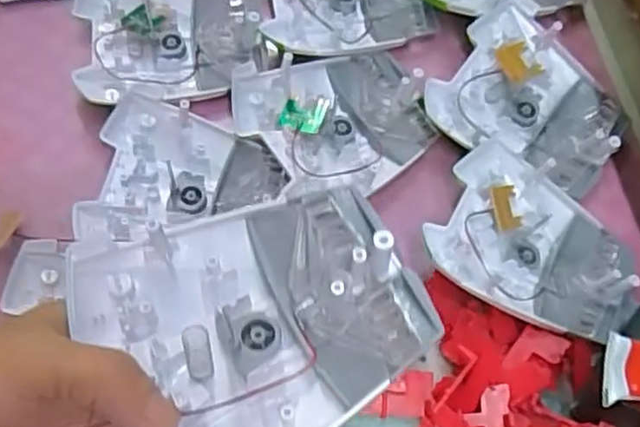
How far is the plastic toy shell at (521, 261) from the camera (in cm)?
35.9
